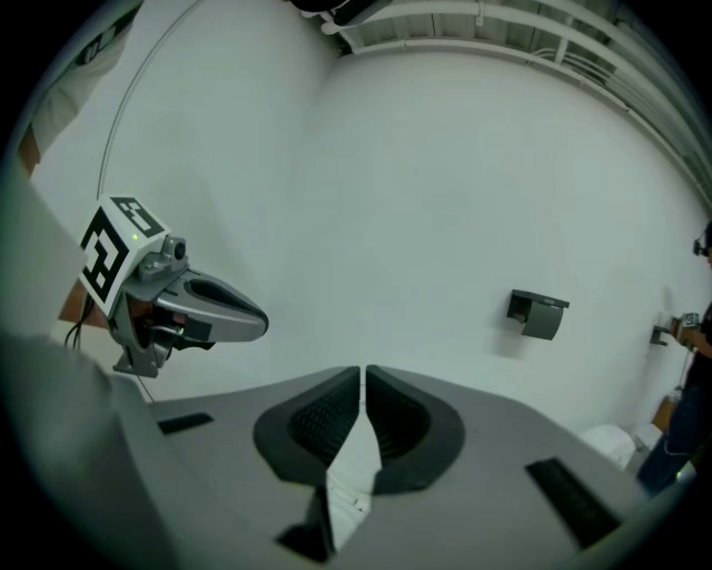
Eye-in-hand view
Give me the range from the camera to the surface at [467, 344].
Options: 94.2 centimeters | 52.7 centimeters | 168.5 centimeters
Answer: 52.7 centimeters
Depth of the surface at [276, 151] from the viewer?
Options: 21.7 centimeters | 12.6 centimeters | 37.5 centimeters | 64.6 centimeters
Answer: 64.6 centimeters
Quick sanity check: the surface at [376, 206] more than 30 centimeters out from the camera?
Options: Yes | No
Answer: Yes
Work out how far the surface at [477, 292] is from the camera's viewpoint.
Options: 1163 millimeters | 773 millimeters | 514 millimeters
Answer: 514 millimeters
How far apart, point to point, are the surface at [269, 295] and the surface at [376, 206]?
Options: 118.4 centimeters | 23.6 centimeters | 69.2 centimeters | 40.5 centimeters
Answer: 69.2 centimeters
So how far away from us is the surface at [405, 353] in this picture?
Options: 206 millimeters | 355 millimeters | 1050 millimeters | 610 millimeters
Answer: 610 millimeters
